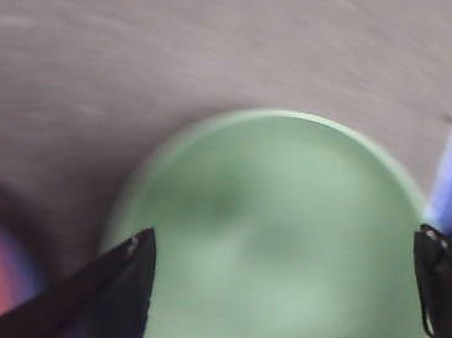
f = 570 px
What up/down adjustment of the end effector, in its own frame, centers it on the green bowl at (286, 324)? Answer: 5.4 inches down
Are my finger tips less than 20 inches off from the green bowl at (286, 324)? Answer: Yes
